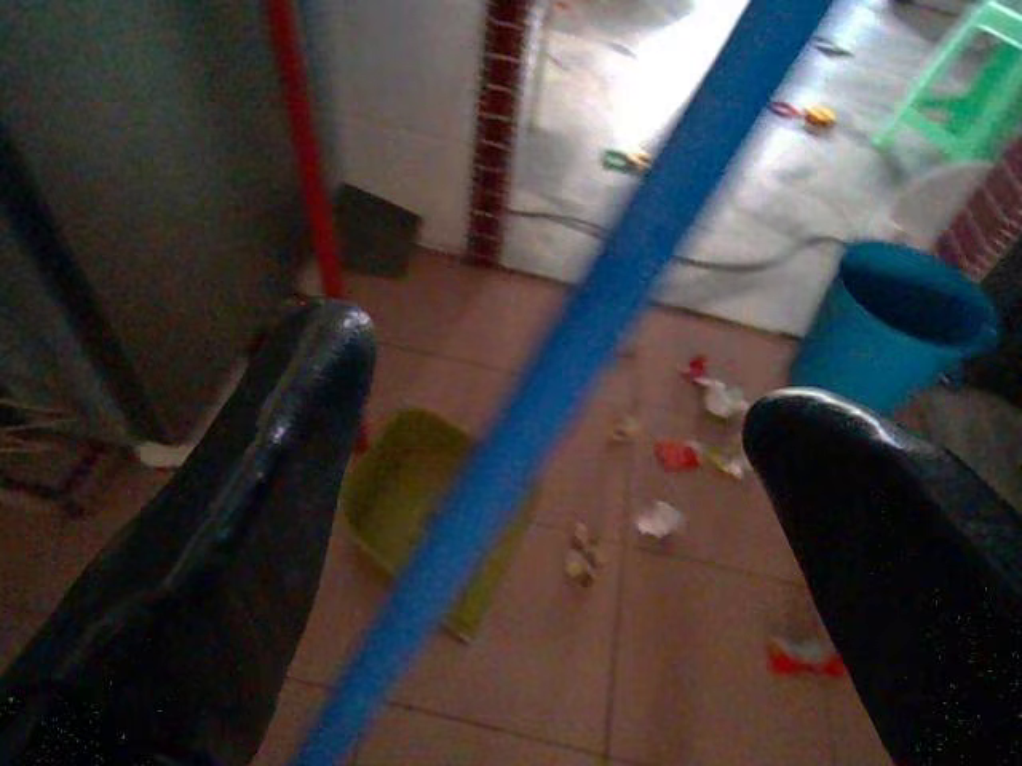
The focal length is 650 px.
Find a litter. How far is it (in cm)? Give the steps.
Position in the image: (661, 519)
Edge pixels: (642, 512), (682, 532)
Size in the image = √((682 − 642)² + (532 − 512)²) = 45 px
Physical size ≈ 6.9 cm
Distance from the camera = focal length × physical size / size in the image = 650 × 6.9 / 45 = 99.7 cm
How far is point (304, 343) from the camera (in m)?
0.084
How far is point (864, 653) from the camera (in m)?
0.076
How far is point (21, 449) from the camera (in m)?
0.861
